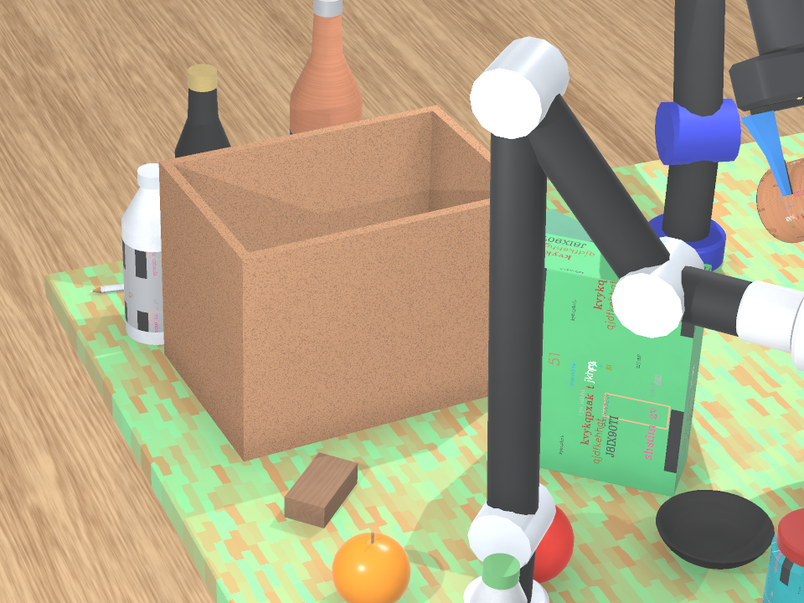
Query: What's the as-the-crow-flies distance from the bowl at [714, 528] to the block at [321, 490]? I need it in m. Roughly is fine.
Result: About 0.4 meters
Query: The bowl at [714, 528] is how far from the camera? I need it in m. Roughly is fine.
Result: About 2.0 meters
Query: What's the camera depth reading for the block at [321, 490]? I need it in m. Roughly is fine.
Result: About 2.0 meters
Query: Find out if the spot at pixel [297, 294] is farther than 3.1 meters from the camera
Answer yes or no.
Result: No
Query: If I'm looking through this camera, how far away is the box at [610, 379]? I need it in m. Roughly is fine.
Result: About 2.0 meters
